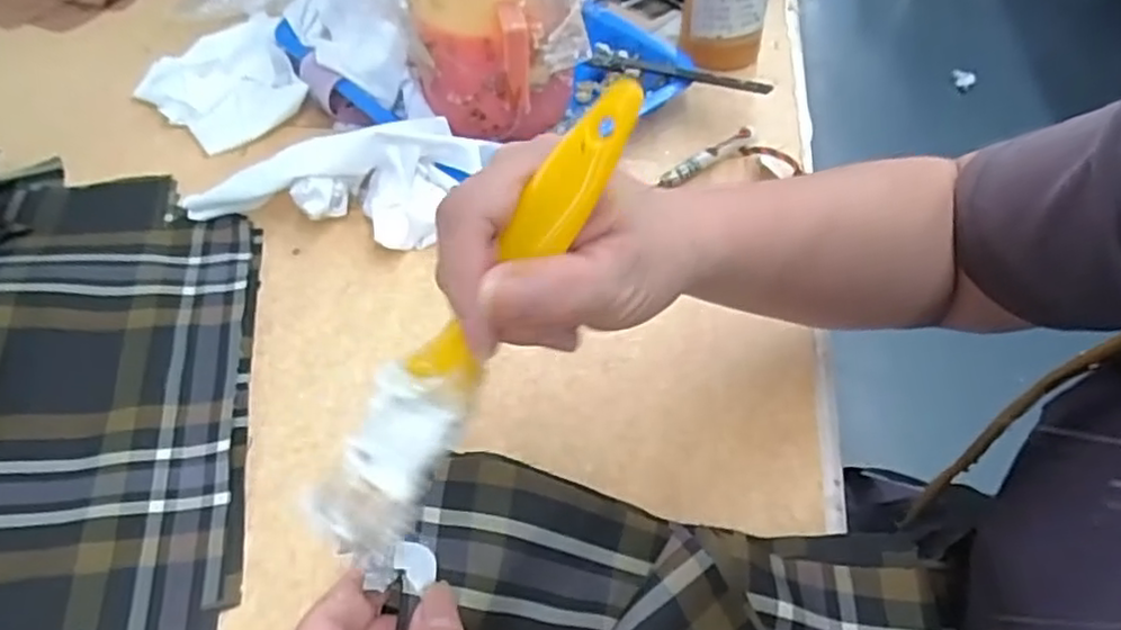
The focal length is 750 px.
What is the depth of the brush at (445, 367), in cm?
23.3
